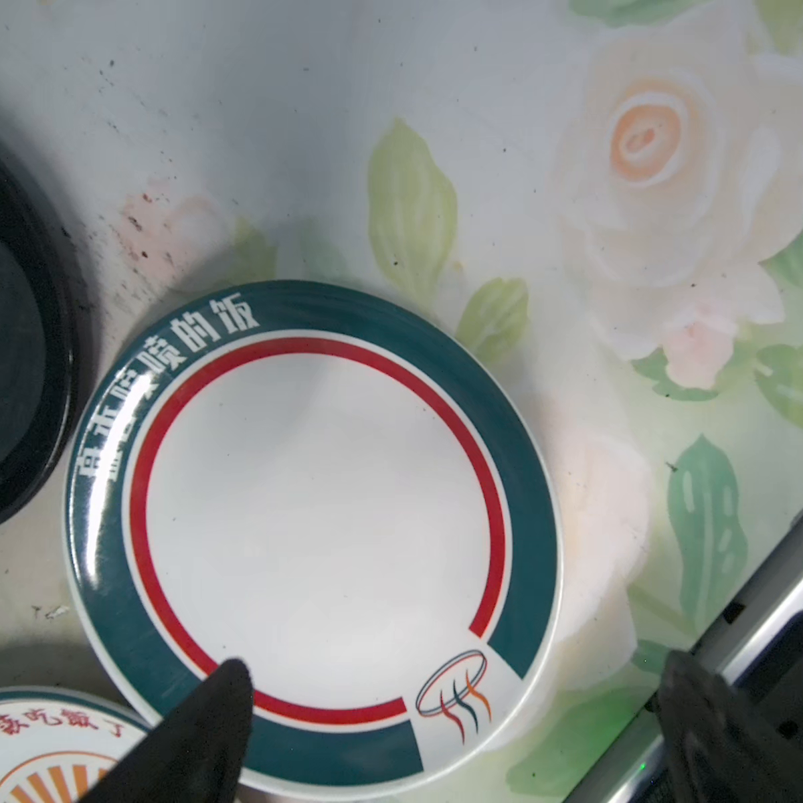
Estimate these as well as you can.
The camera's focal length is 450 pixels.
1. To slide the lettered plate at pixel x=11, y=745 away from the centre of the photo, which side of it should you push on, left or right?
Right
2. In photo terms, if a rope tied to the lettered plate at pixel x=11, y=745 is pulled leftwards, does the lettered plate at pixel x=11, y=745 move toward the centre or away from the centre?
Away from the centre
